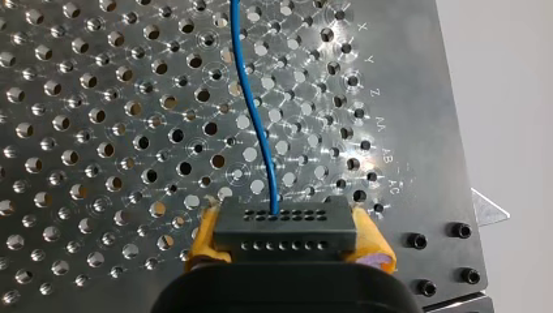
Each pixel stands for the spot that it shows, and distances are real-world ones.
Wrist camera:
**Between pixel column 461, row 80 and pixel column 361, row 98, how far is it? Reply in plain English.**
Pixel column 461, row 80 lies at a distance from pixel column 361, row 98 of about 0.074 meters.

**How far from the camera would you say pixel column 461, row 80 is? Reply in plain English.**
The photo places pixel column 461, row 80 at a depth of 0.260 meters.

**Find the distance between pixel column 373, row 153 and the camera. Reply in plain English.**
Along the camera's viewing axis, pixel column 373, row 153 is 0.242 meters out.

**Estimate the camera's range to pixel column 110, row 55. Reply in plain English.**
The z-distance from the camera to pixel column 110, row 55 is 0.224 meters.

